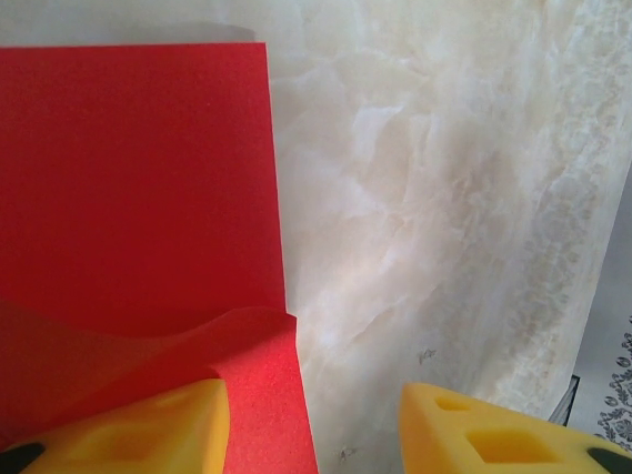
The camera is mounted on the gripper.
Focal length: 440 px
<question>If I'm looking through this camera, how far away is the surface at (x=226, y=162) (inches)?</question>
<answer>3.1 in.</answer>
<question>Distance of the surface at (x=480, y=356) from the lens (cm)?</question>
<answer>23.6 cm.</answer>
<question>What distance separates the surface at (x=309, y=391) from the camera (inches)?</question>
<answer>4.8 in.</answer>
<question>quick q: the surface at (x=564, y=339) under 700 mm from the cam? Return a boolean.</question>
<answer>True</answer>
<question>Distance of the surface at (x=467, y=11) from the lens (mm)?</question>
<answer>137 mm.</answer>
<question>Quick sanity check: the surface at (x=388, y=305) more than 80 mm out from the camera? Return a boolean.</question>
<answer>True</answer>
